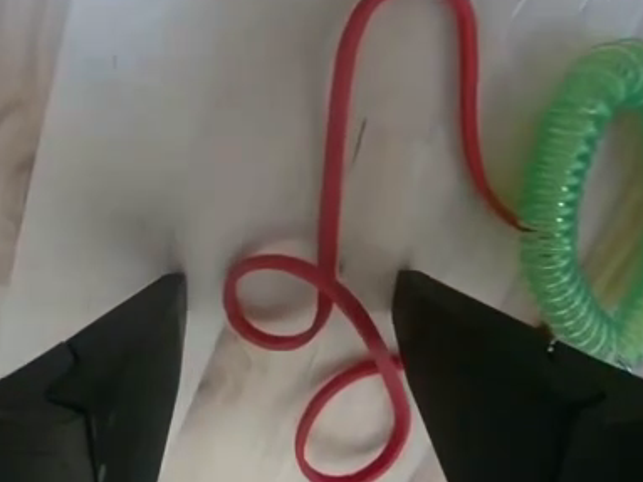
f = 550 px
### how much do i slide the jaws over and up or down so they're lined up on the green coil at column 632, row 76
right 5.3 centimetres; up 4.5 centimetres

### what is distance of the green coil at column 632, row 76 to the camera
8.7 centimetres

